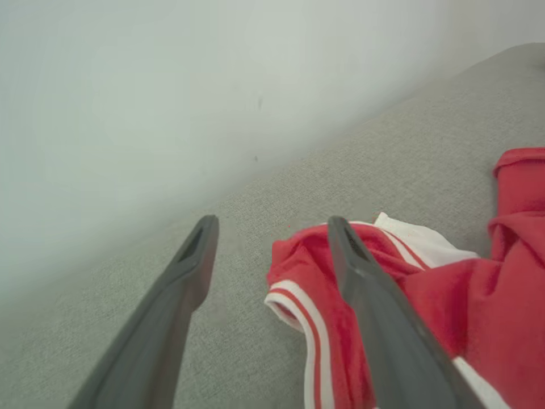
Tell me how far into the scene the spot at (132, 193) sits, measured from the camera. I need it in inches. 15.0 in
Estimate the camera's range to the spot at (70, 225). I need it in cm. 35.4 cm
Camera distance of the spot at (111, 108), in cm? 31.1 cm
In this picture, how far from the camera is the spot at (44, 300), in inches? 8.8 in
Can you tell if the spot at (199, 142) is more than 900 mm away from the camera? nope
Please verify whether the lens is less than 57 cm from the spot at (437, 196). yep
